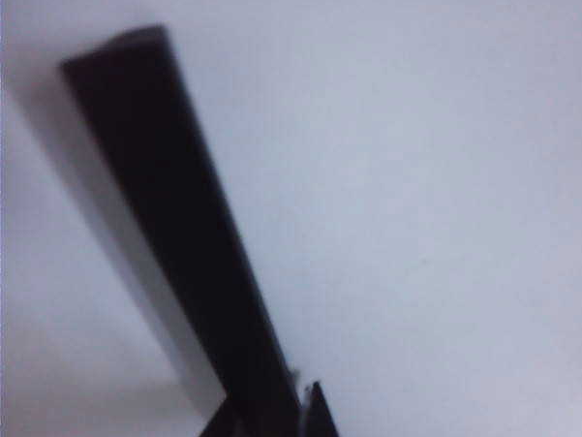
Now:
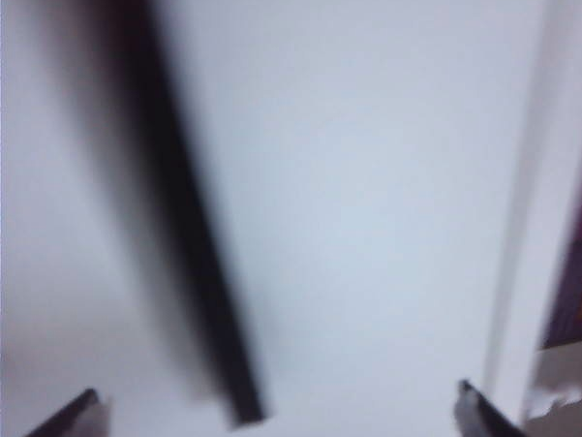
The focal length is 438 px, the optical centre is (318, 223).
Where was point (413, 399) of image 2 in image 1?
out of view
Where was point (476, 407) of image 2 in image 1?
on the gripper
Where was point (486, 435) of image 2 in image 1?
on the gripper
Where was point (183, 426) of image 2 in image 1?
out of view
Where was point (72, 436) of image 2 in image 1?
on the gripper
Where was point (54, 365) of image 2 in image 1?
out of view
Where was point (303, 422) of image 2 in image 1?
out of view
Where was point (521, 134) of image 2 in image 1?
out of view
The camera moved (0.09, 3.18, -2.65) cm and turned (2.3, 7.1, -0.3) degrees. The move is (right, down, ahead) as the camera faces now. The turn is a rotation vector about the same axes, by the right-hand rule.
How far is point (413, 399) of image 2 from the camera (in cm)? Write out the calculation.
In image 1: out of view, so can't triangulate
Estimated depth: about 18.6 cm
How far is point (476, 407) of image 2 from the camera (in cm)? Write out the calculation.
In image 1: it moves with the camera, so can't triangulate
Estimated depth: about 8.8 cm
